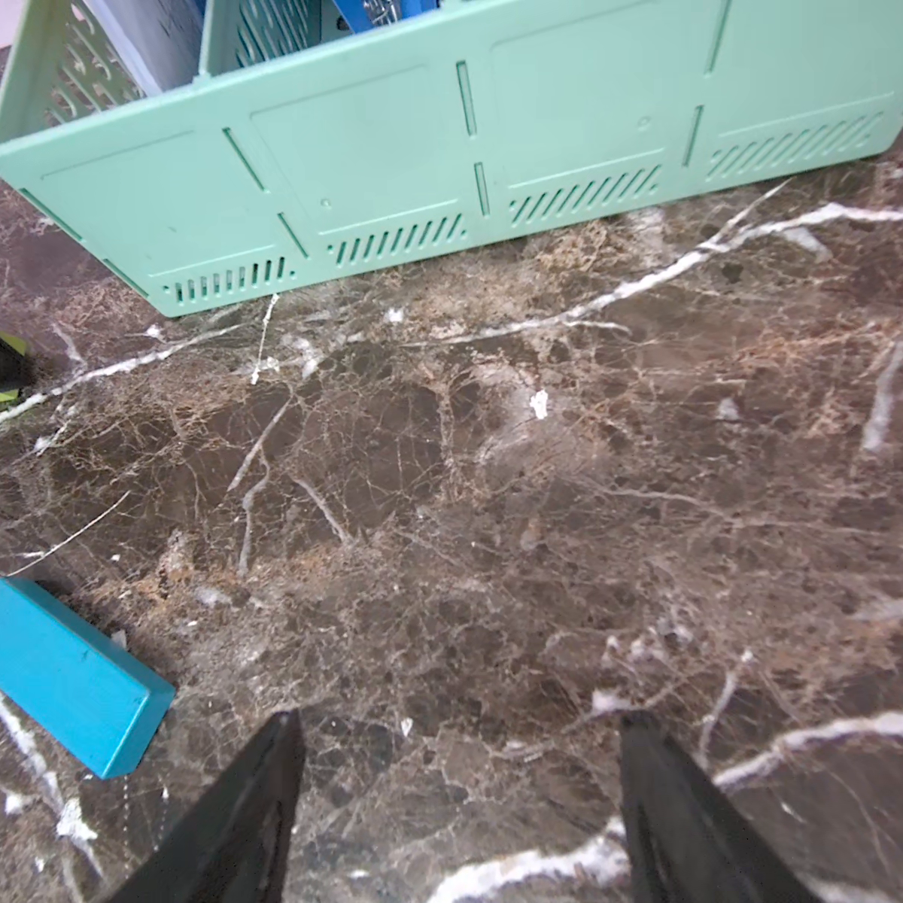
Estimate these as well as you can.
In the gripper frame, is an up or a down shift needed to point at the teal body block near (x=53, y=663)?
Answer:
Down.
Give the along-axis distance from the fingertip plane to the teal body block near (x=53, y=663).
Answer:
0.072 meters.
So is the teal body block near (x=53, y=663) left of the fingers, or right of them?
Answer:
Left.
